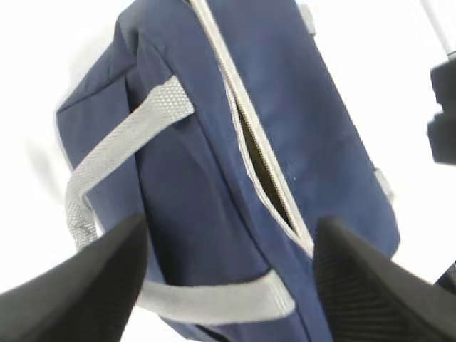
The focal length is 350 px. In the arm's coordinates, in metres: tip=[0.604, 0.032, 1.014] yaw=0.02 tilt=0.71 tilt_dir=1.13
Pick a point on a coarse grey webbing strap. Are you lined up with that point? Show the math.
Coarse grey webbing strap: at (159, 299)
Spot straight below the gripper: (143, 252)
Gap right in the picture ~ -0.009 m, ignoring height (the point only appears right of the landing spot because of the viewpoint)
Gap up in the picture ~ -0.025 m
Picture right, in the arm's axes = (cos(yaw), sin(yaw)) = (cos(0.02), sin(0.02)) = (1.000, 0.020)
Picture up, in the arm's axes = (-sin(yaw), cos(yaw)) = (-0.020, 1.000)
Move = gap right * picture right + gap up * picture up = -0.009 * (1.000, 0.020) + (-0.025) * (-0.020, 1.000) = (-0.008, -0.025) m
New position = tip + move = (0.604, 0.032) + (-0.008, -0.025) = (0.596, 0.007) m
Distance to move = sqrt((-0.008)**2 + (-0.025)**2) = 0.026 m
Lined up (within 0.02 m)? 0.026 >= 0.02, so no
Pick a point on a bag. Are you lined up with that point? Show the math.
Bag: at (208, 125)
Spot straight below the gripper: (143, 252)
Gap right in the picture ~ -0.008 m, ignoring height (the point only appears right of the landing spot because of the viewpoint)
Gap up in the picture ~ 0.047 m
Picture right, in the arm's axes = (cos(yaw), sin(yaw)) = (cos(0.02), sin(0.02)) = (1.000, 0.020)
Picture up, in the arm's axes = (-sin(yaw), cos(yaw)) = (-0.020, 1.000)
Move = gap right * picture right + gap up * picture up = -0.008 * (1.000, 0.020) + 0.047 * (-0.020, 1.000) = (-0.009, 0.047) m
New position = tip + move = (0.604, 0.032) + (-0.009, 0.047) = (0.595, 0.079) m
Distance to move = sqrt((-0.009)**2 + 0.047**2) = 0.048 m
Lined up (within 0.02 m)? 0.048 >= 0.02, so no
